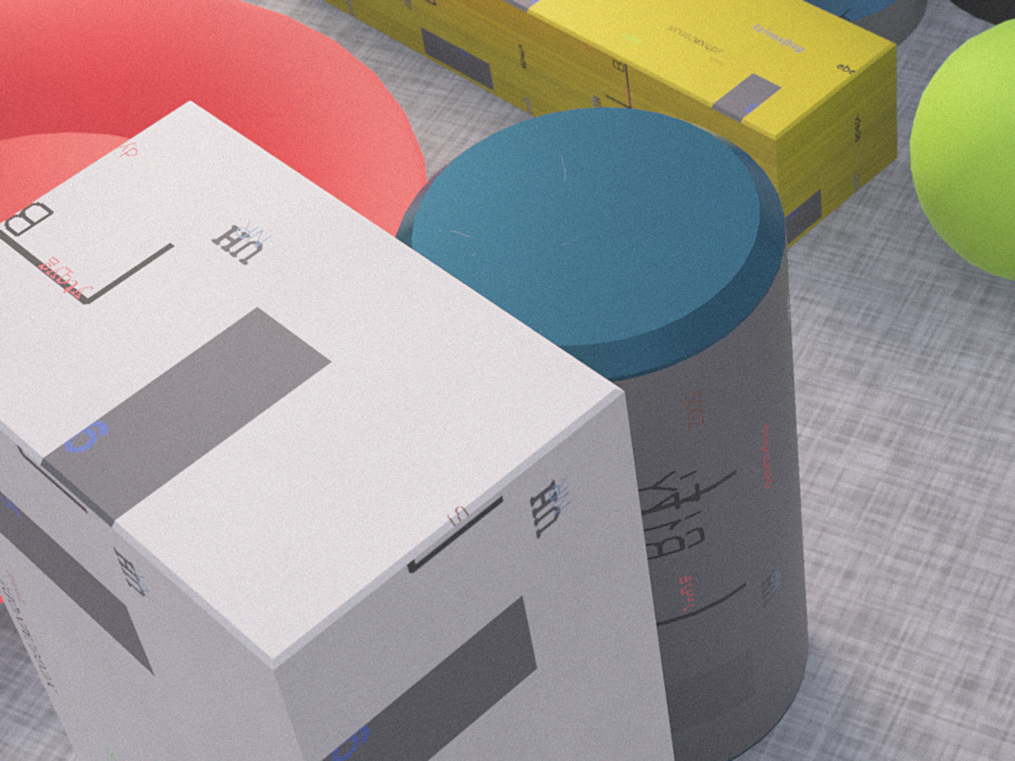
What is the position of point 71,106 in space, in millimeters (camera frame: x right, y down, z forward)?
(-117, -74, 599)

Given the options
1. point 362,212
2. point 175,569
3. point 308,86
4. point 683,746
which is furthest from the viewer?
point 308,86

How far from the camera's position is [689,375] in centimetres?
35.5

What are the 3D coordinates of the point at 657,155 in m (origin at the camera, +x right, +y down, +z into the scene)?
(0.025, -0.038, 0.379)

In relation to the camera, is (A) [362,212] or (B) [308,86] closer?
(A) [362,212]

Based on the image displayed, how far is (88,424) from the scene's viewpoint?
0.304 meters

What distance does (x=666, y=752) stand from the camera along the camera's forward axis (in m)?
0.356

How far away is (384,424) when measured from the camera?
0.297 meters

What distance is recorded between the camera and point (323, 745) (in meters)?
0.288

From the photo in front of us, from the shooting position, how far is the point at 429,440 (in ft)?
0.965

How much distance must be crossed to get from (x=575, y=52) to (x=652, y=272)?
198 mm

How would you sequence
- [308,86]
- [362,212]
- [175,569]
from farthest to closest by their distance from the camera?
[308,86]
[362,212]
[175,569]

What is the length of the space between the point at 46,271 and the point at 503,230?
3.17 inches

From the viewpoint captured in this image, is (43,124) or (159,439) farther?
(43,124)

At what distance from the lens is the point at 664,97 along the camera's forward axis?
20.90 inches

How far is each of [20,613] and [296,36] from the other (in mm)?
255

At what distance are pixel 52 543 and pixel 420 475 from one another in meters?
0.065

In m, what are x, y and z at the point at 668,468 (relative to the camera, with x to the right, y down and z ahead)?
(0.027, 0.015, 0.368)

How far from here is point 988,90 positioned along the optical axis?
48.4 cm

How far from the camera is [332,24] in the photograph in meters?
0.621

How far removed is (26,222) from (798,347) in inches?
8.89

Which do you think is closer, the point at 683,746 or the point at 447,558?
the point at 447,558

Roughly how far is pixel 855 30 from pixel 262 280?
0.251 metres
